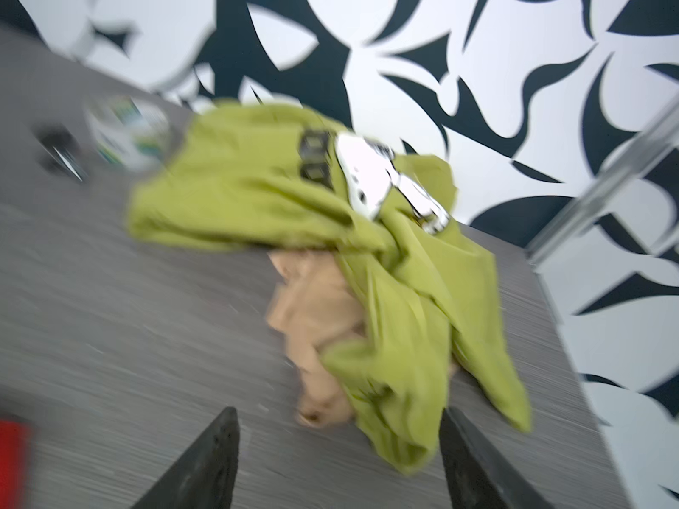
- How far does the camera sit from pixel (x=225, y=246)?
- ~12.8 inches
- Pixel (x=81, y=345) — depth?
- ~8.9 inches
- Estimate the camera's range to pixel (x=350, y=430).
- ~9.4 inches
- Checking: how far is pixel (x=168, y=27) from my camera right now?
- ~19.6 inches
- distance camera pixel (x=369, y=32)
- ~17.4 inches
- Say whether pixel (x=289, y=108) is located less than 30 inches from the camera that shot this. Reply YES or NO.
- YES
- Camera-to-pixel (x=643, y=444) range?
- ~13.3 inches
